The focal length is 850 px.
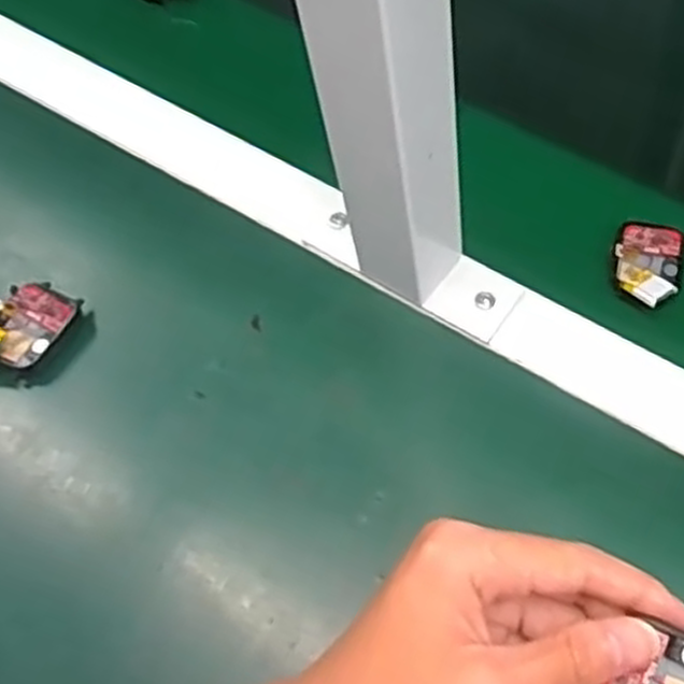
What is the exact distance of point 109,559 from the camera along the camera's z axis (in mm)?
404

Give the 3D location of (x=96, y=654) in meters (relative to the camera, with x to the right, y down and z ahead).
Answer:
(-0.099, 0.131, 0.387)

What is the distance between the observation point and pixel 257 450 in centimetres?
42.3

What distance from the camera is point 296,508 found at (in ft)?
1.323

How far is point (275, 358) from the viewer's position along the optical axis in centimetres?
44.3

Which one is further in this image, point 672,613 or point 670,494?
point 670,494

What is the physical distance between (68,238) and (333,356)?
0.168 metres

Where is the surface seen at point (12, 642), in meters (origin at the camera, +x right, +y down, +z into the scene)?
(-0.133, 0.125, 0.392)

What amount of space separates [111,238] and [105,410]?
102 millimetres

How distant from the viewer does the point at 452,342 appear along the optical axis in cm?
42.5

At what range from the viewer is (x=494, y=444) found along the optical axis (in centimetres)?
40.0

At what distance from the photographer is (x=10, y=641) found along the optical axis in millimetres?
392

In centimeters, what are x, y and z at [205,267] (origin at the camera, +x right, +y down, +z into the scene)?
(-6.9, -4.0, 47.0)

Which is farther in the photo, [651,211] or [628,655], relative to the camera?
[651,211]

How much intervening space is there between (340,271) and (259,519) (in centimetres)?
13.2

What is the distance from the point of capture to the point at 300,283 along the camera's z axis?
45.6 cm

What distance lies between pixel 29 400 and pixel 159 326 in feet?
0.226

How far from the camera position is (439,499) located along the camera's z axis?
15.43 inches

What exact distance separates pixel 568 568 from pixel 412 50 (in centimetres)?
19.3

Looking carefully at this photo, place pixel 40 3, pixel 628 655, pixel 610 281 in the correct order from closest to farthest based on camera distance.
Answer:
pixel 628 655, pixel 610 281, pixel 40 3

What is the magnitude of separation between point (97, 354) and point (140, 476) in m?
0.077

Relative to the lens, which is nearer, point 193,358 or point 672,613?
point 672,613

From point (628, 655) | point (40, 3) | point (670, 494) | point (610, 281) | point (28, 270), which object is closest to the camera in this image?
point (628, 655)
